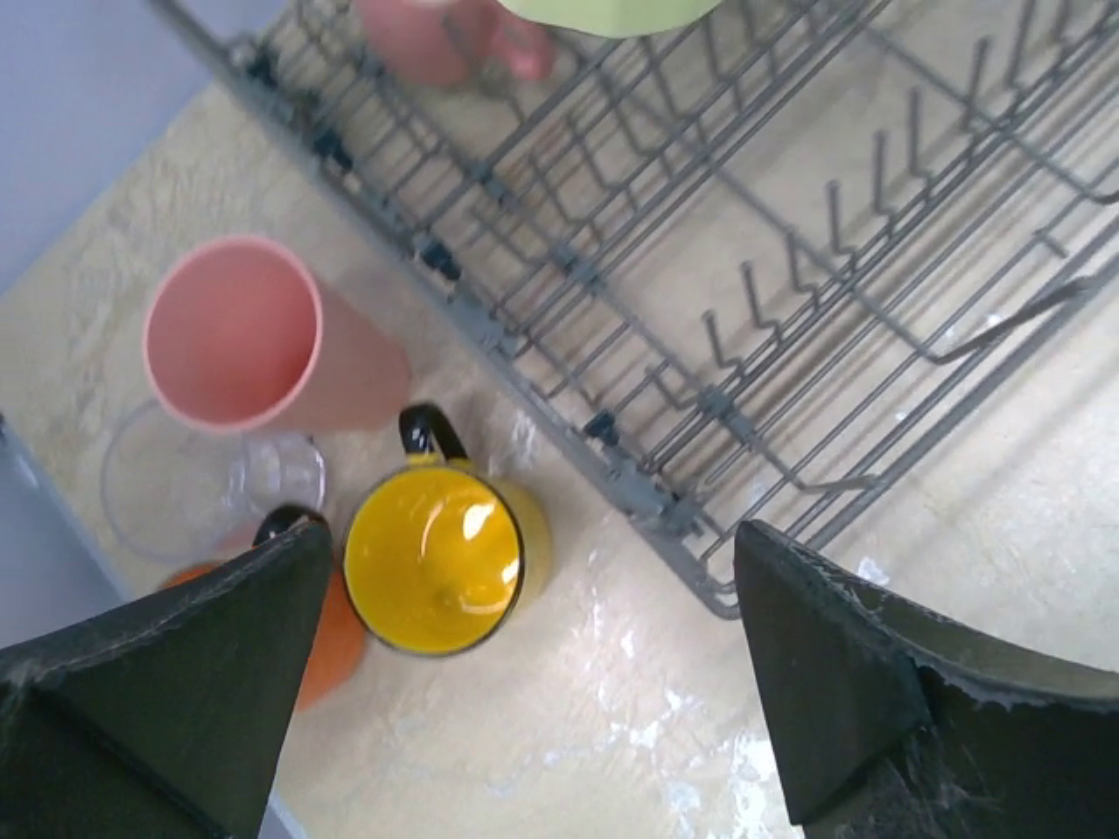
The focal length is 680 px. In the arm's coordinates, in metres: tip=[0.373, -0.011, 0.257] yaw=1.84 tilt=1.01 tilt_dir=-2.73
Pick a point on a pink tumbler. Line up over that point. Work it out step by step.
Pink tumbler: at (236, 338)
Going straight down, the gripper lands at: (639, 537)
Offset right in the picture ≈ -0.194 m
Offset up in the picture ≈ 0.099 m
Picture right, in the arm's axes = (cos(yaw), sin(yaw)) = (cos(1.84), sin(1.84)) = (-0.266, 0.964)
Picture up, in the arm's axes = (-sin(yaw), cos(yaw)) = (-0.964, -0.266)
Move = offset right × picture right + offset up × picture up = -0.194 × (-0.266, 0.964) + 0.099 × (-0.964, -0.266) = (-0.044, -0.213) m
New position = tip + move = (0.373, -0.011) + (-0.044, -0.213) = (0.329, -0.224) m
Length of the move = √((-0.044)² + (-0.213)²) = 0.217 m
Lined up before the move (within 0.02 m)? 0.217 ≥ 0.02, so no
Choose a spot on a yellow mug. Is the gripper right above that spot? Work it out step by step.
Yellow mug: at (434, 560)
Going straight down, the gripper lands at: (639, 537)
Offset right in the picture ≈ -0.117 m
Offset up in the picture ≈ -0.013 m
Picture right, in the arm's axes = (cos(yaw), sin(yaw)) = (cos(1.84), sin(1.84)) = (-0.266, 0.964)
Picture up, in the arm's axes = (-sin(yaw), cos(yaw)) = (-0.964, -0.266)
Move = offset right × picture right + offset up × picture up = -0.117 × (-0.266, 0.964) + (-0.013) × (-0.964, -0.266) = (0.044, -0.109) m
New position = tip + move = (0.373, -0.011) + (0.044, -0.109) = (0.417, -0.120) m
Length of the move = √(0.044² + (-0.109)²) = 0.118 m
Lined up (within 0.02 m)? 0.118 ≥ 0.02, so no
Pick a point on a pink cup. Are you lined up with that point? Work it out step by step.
Pink cup: at (437, 35)
Going straight down, the gripper lands at: (639, 537)
Offset right in the picture ≈ -0.089 m
Offset up in the picture ≈ 0.252 m
Picture right, in the arm's axes = (cos(yaw), sin(yaw)) = (cos(1.84), sin(1.84)) = (-0.266, 0.964)
Picture up, in the arm's axes = (-sin(yaw), cos(yaw)) = (-0.964, -0.266)
Move = offset right × picture right + offset up × picture up = -0.089 × (-0.266, 0.964) + 0.252 × (-0.964, -0.266) = (-0.219, -0.153) m
New position = tip + move = (0.373, -0.011) + (-0.219, -0.153) = (0.154, -0.164) m
Length of the move = √((-0.219)² + (-0.153)²) = 0.267 m
Lined up (within 0.02 m)? 0.267 ≥ 0.02, so no
